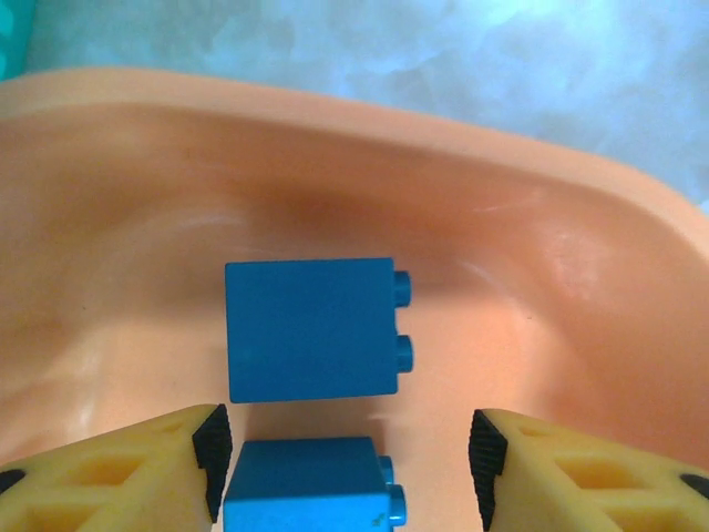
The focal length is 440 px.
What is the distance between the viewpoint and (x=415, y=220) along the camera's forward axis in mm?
112

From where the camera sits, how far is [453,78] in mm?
131

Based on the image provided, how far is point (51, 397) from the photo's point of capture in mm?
113

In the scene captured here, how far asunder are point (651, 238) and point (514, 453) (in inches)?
1.73

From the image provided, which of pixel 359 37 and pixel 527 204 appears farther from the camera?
pixel 359 37

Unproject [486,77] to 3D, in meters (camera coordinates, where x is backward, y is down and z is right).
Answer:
(-0.132, -0.059, 0.043)

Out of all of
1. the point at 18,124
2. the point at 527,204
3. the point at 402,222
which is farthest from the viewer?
the point at 402,222

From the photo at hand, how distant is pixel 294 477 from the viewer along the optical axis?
107 millimetres

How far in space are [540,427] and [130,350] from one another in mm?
107

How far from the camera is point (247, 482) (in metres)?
0.104

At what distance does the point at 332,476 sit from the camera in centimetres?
10.7

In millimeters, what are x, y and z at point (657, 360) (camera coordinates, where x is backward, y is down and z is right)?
(-96, 20, 69)

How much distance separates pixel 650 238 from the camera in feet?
0.247

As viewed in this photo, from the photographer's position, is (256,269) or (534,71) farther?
(534,71)

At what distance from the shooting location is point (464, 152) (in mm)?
68

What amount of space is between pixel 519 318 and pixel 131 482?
10.9 cm

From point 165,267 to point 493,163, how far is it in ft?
0.307

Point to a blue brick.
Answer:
[305,488]
